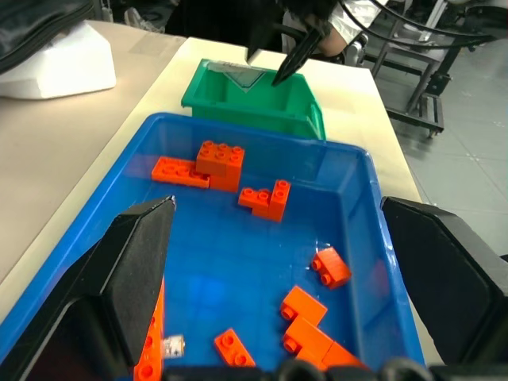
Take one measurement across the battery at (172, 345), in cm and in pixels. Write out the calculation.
Real size ≈ 1.3 cm
Opposite edges: (172, 336), (174, 357)
Apparent size = √((174 - 172)² + (357 - 336)²) = 21 px
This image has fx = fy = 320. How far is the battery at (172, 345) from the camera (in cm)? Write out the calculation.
Depth = focal length · real size / apparent size = 320 · 1.3 / 21 = 19.8 cm
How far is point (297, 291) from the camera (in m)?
0.24
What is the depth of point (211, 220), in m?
0.30
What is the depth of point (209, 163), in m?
0.30
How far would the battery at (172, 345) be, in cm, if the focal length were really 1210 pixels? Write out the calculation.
Depth = focal length · real size / apparent size = 1210 · 1.3 / 21 = 74.9 cm
